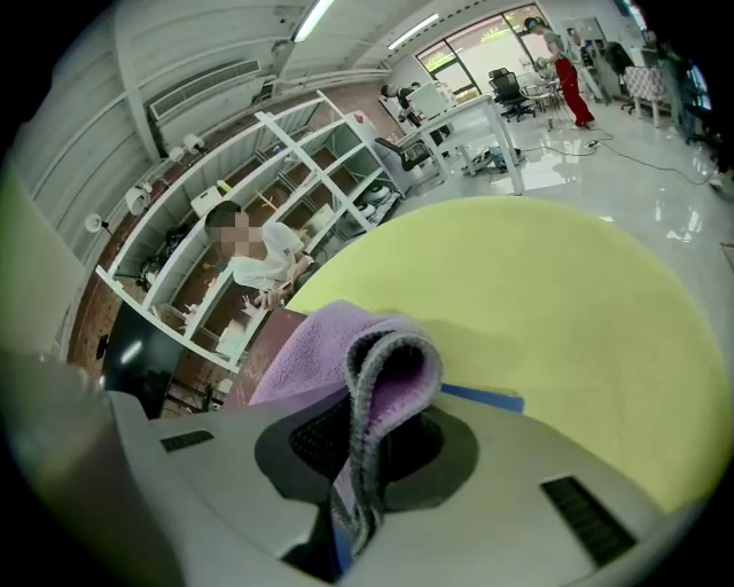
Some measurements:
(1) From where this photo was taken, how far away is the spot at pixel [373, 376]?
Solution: about 7.5 centimetres
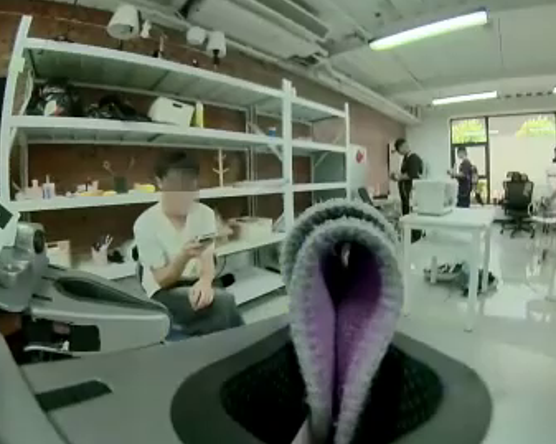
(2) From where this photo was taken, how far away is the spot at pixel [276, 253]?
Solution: about 285.0 centimetres
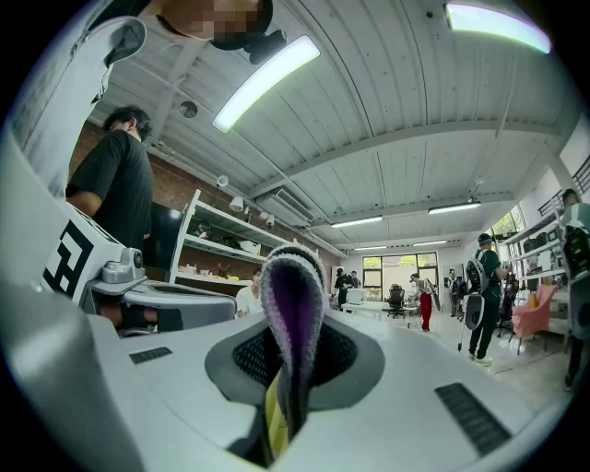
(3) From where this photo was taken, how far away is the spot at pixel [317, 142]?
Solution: about 181.0 centimetres
